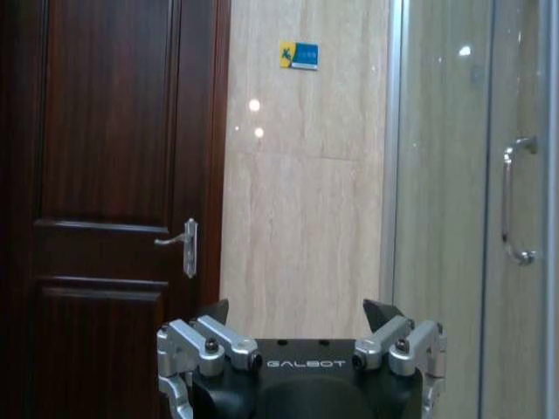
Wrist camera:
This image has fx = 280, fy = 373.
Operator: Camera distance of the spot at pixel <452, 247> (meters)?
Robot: Depth: 0.612 m.
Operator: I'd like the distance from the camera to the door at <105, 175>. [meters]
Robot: Roughly 0.931 m.
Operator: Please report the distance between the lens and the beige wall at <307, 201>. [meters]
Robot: Maybe 0.881 m.
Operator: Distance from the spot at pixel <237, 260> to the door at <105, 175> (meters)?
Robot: The distance is about 0.498 m.
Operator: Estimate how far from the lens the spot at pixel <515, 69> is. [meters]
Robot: Around 0.482 m.
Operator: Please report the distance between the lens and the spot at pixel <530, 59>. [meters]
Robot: Close to 0.463 m.
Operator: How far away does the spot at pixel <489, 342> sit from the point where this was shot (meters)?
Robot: Roughly 0.503 m from the viewpoint.
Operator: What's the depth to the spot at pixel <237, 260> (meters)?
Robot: Depth: 0.859 m.
